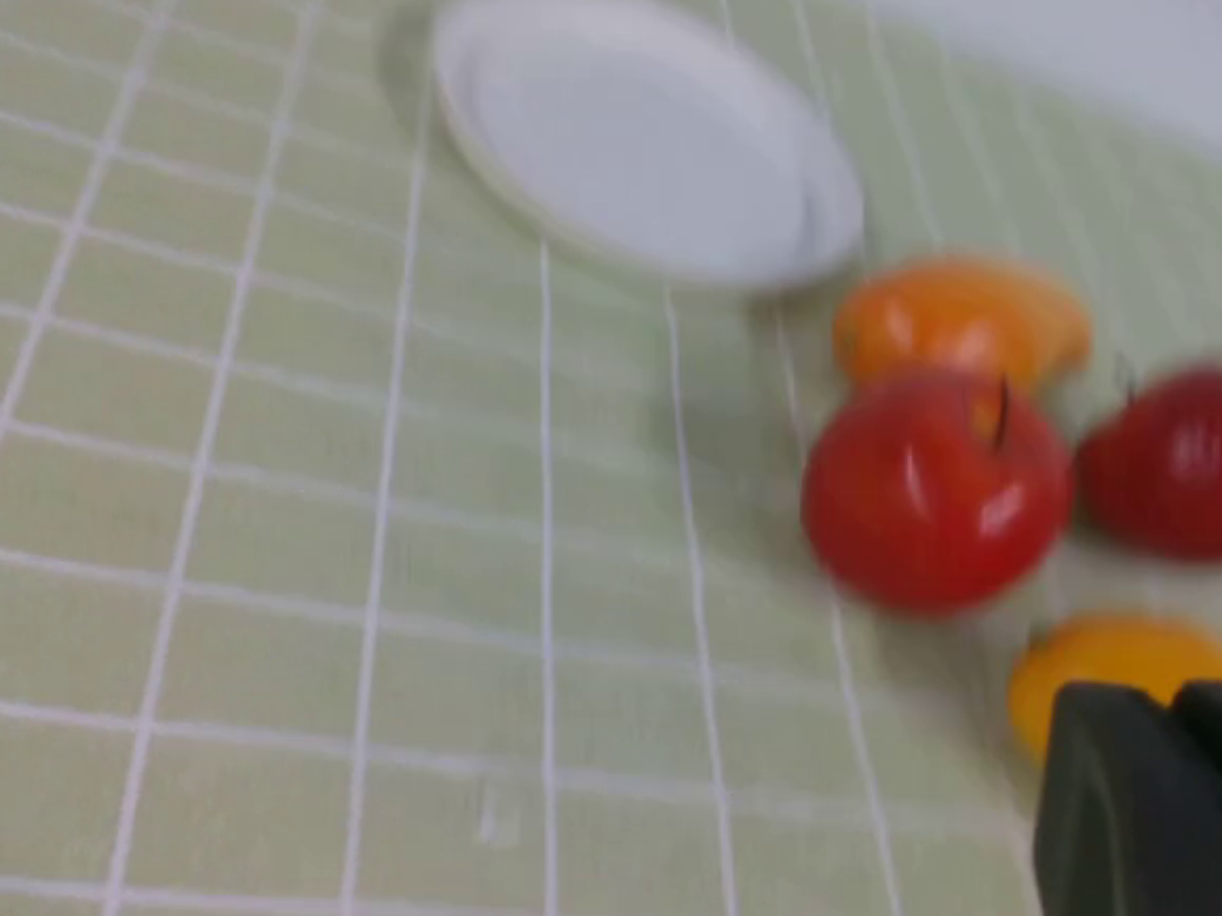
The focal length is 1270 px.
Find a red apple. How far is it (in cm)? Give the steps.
Pixel: (940, 480)
Endpoints: (844, 581), (1025, 400)
Span in the image = √((1025 - 844)² + (581 - 400)²) = 256 px
Physical span ≈ 7.8 cm
Depth = focal length × physical span / span in the image = 1270 × 7.8 / 256 = 38.7 cm
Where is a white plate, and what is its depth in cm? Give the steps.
Pixel: (655, 146)
Endpoints: (434, 55), (862, 219)
Span in the image = √((862 - 434)² + (219 - 55)²) = 458 px
Physical span ≈ 18.4 cm
Depth = focal length × physical span / span in the image = 1270 × 18.4 / 458 = 51.0 cm
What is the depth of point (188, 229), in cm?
39.1
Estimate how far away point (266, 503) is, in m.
0.339
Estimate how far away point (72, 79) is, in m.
0.414
